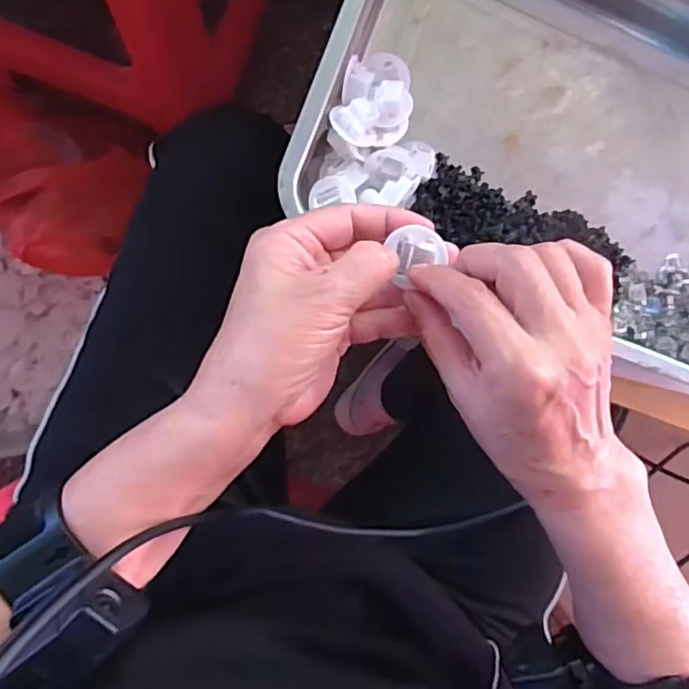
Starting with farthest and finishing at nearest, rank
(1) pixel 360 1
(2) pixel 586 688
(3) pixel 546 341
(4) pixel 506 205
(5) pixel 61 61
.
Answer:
1. (5) pixel 61 61
2. (4) pixel 506 205
3. (1) pixel 360 1
4. (2) pixel 586 688
5. (3) pixel 546 341

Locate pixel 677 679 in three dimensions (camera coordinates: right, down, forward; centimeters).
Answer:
(17.5, 17.3, 31.1)

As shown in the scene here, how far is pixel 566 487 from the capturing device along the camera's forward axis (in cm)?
28.9

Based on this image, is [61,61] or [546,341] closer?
[546,341]

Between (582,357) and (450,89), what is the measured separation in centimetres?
25.1

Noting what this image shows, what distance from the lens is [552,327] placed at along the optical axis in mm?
261

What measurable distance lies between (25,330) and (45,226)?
23.2 centimetres

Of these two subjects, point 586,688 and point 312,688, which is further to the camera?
point 586,688

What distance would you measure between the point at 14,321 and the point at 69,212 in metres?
0.236

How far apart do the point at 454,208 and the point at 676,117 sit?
0.212 meters

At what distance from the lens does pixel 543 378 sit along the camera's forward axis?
25.5 centimetres

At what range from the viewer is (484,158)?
42.7cm

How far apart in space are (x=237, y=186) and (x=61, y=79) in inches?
17.62

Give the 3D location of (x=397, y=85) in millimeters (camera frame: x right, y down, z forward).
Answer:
(37, -174, 386)

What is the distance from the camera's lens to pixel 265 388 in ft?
0.888

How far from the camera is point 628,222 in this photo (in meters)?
0.441

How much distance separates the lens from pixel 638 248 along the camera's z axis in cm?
44.1

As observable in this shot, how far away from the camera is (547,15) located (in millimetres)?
437

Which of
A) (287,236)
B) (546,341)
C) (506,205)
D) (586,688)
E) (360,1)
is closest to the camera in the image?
(546,341)

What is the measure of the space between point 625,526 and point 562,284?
0.431ft

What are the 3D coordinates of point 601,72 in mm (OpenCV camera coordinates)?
(203, -215, 441)

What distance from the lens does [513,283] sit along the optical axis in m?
0.269

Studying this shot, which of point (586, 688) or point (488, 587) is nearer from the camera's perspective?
point (586, 688)
